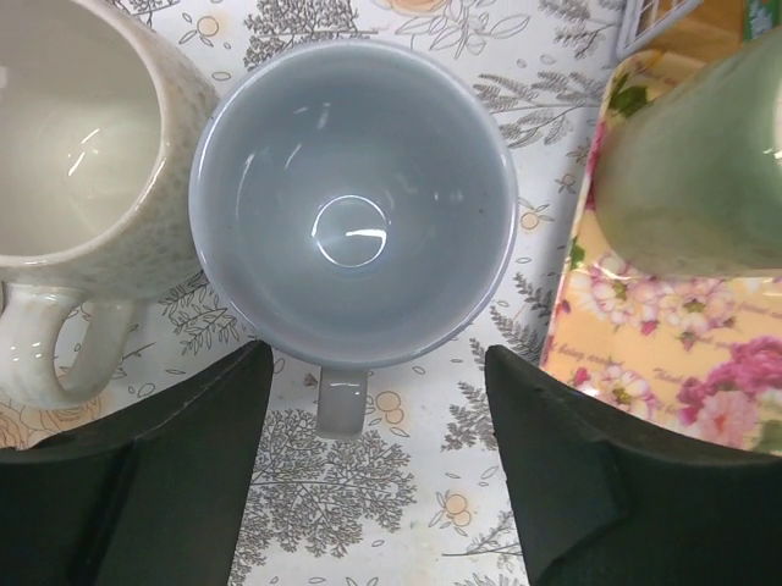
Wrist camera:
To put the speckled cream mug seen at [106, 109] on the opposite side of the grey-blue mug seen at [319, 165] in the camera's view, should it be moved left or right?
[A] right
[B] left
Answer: [A]
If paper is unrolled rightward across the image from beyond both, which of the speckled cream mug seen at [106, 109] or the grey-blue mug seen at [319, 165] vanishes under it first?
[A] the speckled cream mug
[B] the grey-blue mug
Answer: [A]
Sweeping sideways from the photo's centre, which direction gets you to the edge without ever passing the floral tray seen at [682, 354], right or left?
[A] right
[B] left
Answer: [B]
